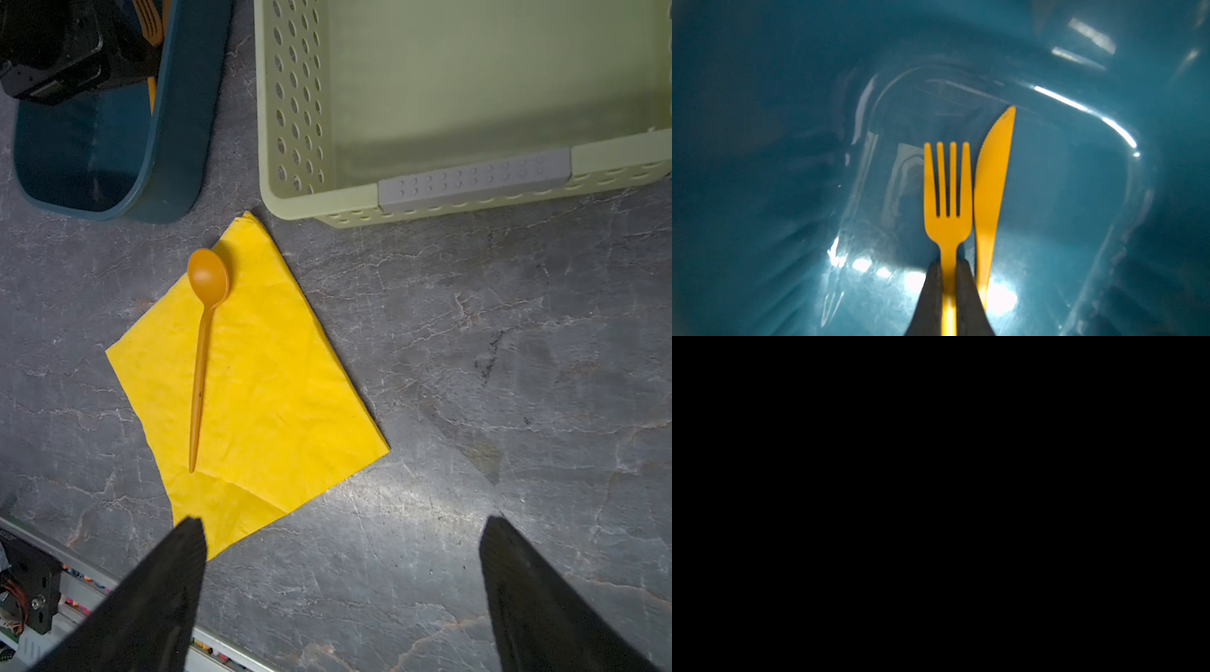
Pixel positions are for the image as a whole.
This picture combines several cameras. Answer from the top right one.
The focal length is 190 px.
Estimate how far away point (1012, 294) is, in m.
0.097
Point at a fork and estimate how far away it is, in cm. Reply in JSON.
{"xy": [948, 230], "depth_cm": 8.8}
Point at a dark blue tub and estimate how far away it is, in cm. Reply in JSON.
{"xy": [788, 146], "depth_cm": 6.2}
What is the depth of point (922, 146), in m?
0.085
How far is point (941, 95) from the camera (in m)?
0.081
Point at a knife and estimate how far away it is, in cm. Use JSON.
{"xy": [991, 192], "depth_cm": 8.6}
